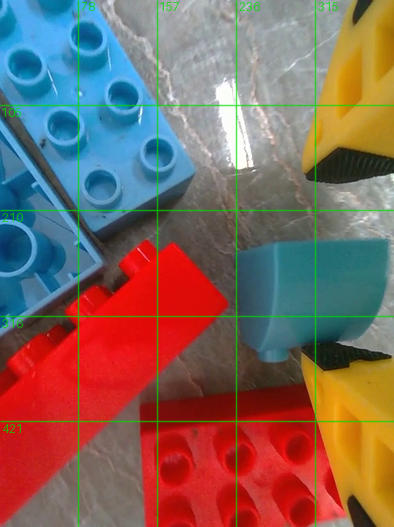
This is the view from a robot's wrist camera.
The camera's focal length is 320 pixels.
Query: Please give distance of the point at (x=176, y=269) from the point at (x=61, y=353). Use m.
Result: 0.029m
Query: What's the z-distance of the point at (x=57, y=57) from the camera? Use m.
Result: 0.079m
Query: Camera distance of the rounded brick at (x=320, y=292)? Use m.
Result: 0.078m
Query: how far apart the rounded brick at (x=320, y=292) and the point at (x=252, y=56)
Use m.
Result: 0.085m
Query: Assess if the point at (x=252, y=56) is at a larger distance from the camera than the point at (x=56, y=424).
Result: yes
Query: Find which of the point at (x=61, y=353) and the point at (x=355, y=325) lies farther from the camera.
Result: the point at (x=355, y=325)
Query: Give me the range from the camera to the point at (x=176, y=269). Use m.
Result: 0.071m
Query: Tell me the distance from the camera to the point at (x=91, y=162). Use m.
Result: 0.079m
